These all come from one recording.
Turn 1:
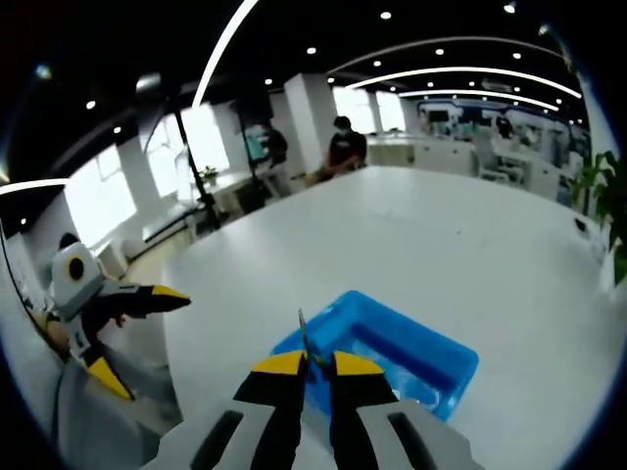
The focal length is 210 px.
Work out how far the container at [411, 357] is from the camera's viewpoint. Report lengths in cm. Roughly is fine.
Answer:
Around 19 cm.
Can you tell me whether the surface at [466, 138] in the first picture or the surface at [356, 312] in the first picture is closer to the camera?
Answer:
That's the surface at [356, 312] in the first picture.
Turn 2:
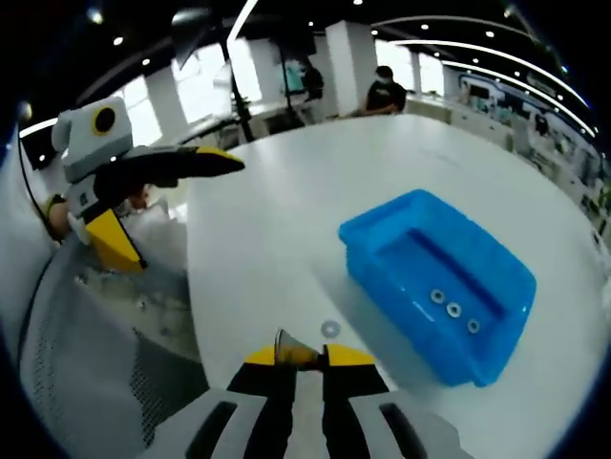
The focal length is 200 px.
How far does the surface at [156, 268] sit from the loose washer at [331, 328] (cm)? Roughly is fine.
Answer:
I get 21 cm.
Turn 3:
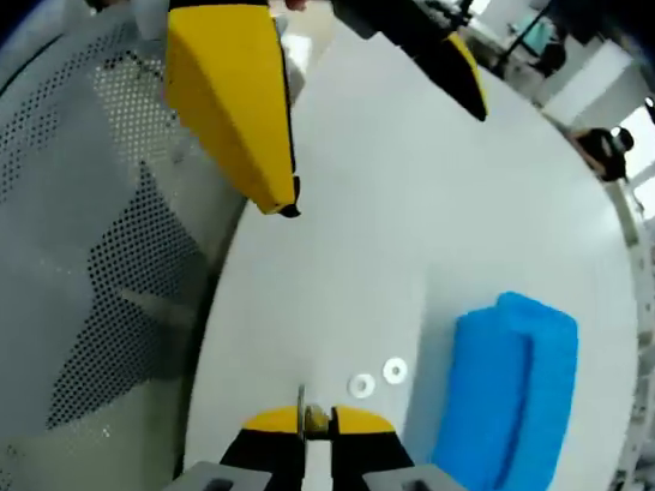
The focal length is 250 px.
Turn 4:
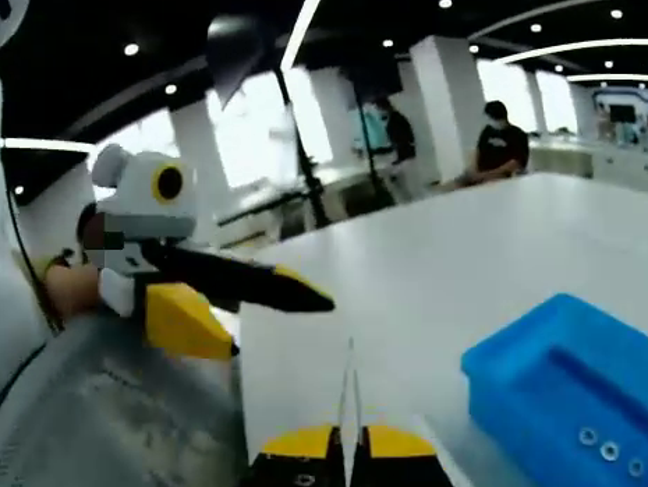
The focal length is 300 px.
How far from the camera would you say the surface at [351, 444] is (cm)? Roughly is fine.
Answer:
18 cm from the camera.
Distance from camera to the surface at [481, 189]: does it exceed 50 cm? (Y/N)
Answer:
Y.
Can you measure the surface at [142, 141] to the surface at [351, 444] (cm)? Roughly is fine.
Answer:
It comes to 444 cm.
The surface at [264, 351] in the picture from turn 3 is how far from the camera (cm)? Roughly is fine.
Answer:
13 cm or so.
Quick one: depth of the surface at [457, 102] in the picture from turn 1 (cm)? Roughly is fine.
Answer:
That's 325 cm.
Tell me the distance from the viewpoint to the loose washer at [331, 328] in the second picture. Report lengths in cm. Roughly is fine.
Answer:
It's about 16 cm away.
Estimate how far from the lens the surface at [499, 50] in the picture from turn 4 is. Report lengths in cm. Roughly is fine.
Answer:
About 352 cm.
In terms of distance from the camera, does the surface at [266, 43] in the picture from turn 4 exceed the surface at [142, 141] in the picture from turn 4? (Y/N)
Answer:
N.
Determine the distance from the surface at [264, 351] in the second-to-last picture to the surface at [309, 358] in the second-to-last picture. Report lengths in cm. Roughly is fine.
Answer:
Roughly 3 cm in a straight line.
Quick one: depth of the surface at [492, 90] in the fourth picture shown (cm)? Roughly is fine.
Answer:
Approximately 389 cm.
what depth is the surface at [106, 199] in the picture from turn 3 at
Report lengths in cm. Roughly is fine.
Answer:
That's 11 cm.
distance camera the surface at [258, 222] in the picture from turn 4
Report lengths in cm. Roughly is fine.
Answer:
About 401 cm from the camera.
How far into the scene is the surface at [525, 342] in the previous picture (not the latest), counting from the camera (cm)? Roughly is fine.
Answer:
Roughly 17 cm from the viewpoint.
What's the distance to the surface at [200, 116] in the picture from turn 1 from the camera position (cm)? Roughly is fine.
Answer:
It's about 288 cm away.
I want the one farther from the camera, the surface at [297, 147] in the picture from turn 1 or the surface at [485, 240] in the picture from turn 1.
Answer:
My answer is the surface at [297, 147] in the picture from turn 1.
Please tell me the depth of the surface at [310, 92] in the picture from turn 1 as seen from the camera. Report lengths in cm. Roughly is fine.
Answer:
About 298 cm from the camera.
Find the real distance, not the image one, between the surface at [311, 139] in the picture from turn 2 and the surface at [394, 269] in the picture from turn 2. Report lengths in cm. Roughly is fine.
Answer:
52 cm or so.
